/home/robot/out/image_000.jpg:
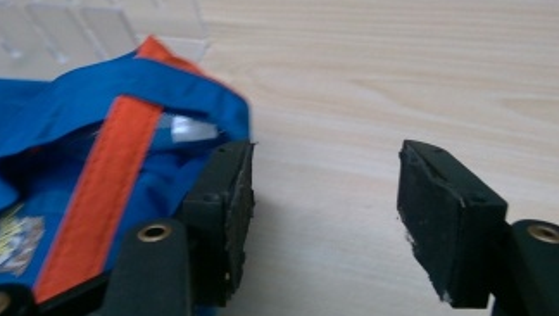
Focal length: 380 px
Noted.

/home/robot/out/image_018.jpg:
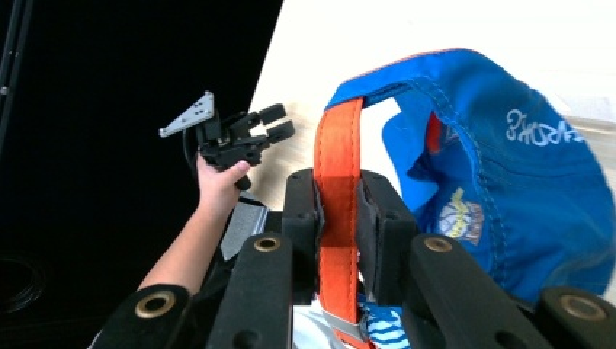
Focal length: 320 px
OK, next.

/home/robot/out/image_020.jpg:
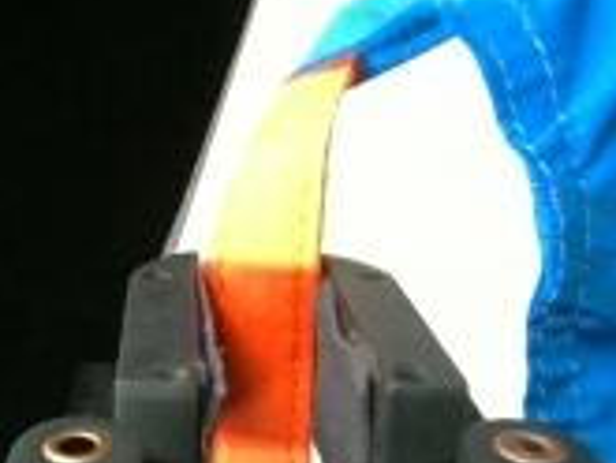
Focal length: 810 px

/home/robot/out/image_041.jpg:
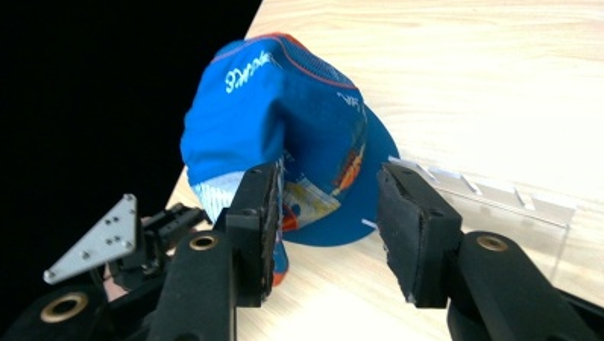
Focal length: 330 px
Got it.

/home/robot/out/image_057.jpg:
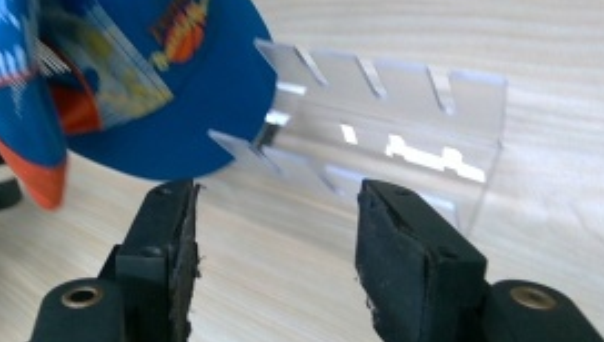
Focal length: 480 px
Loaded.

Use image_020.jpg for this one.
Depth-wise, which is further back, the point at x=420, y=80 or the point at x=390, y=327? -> The point at x=420, y=80.
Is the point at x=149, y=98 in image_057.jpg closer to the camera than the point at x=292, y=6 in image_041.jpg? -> Yep.
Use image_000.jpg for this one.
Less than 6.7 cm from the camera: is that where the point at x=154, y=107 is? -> Nope.
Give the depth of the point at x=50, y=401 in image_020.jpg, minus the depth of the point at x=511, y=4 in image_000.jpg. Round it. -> 104 cm.
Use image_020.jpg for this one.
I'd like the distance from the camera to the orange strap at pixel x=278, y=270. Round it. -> 10 cm.
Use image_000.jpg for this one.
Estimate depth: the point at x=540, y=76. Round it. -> 22 cm.
